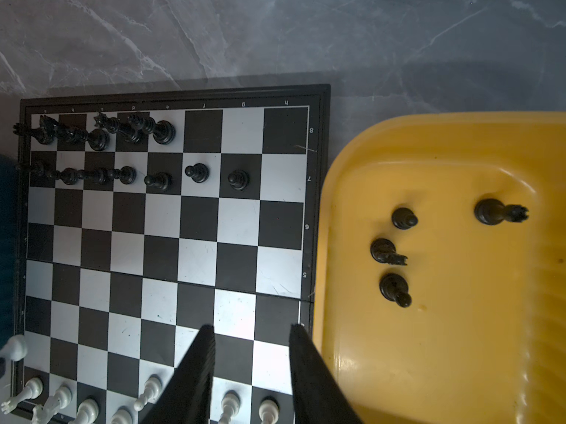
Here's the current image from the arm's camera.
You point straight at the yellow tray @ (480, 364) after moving 16.9 cm right and 9.8 cm down.
